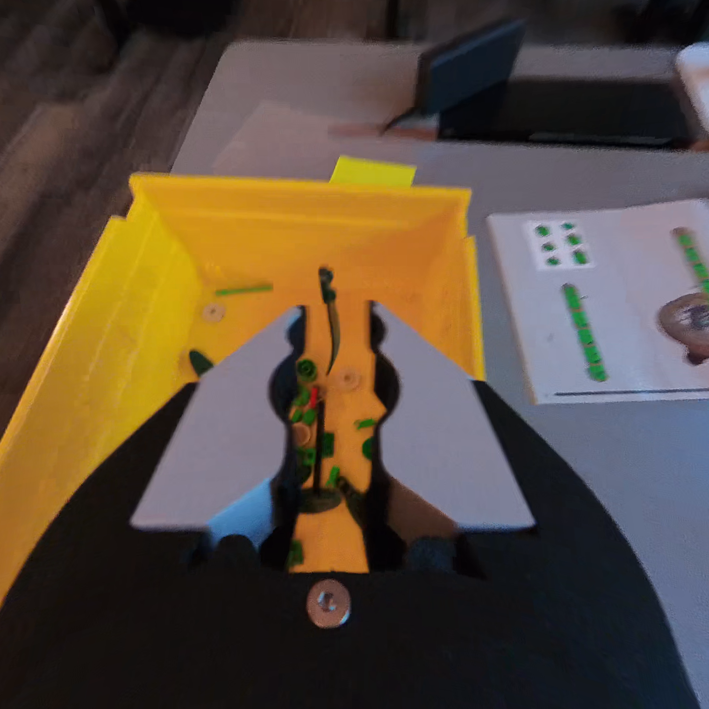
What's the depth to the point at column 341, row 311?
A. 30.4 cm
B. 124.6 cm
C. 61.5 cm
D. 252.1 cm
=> A. 30.4 cm
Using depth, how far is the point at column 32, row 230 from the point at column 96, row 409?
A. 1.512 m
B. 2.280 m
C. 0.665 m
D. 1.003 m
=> A. 1.512 m
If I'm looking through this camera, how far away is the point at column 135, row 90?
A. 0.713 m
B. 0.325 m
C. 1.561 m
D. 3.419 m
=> C. 1.561 m
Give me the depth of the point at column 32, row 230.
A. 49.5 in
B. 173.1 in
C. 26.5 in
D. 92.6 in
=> A. 49.5 in
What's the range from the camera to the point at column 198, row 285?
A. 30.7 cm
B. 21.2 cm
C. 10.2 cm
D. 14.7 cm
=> A. 30.7 cm
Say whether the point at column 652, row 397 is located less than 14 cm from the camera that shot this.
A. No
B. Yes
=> A. No
